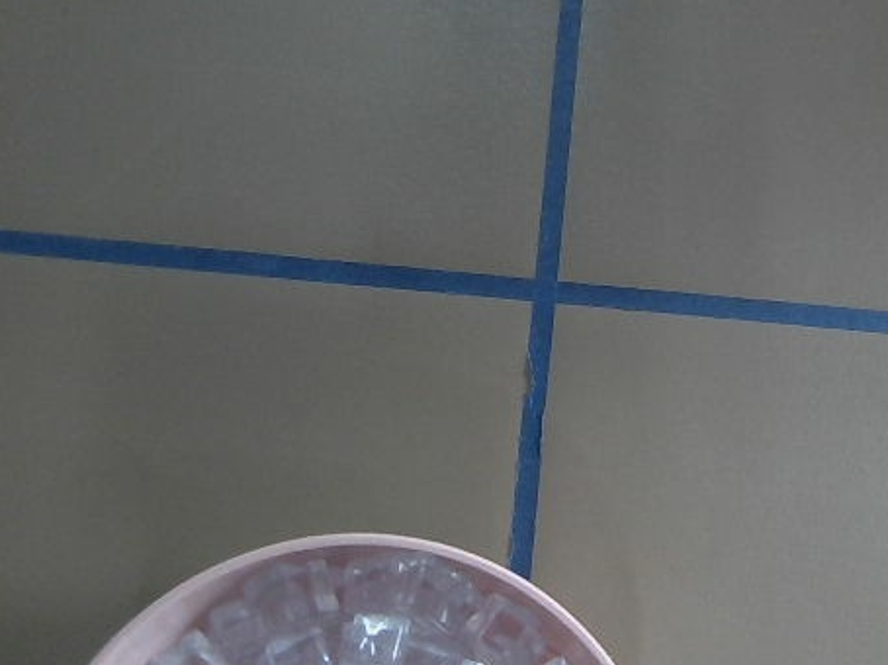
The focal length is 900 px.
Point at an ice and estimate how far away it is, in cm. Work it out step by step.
Pixel: (503, 632)
Endpoints: (473, 616), (540, 656)
Span in the image = √((540 − 473)² + (656 − 616)²) = 78 px
Physical span ≈ 3.0 cm
Distance from the camera = focal length × physical span / span in the image = 900 × 3.0 / 78 = 34.6 cm
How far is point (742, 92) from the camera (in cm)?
41.4
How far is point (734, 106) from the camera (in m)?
0.413
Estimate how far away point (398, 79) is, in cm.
40.2
